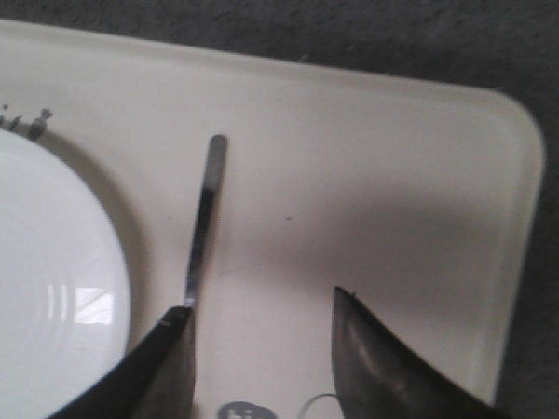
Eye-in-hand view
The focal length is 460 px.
I want to know how far the plate near <47, 279> is from the camera.
238 millimeters
State whether the plate near <47, 279> appears left or right of the gripper.
left
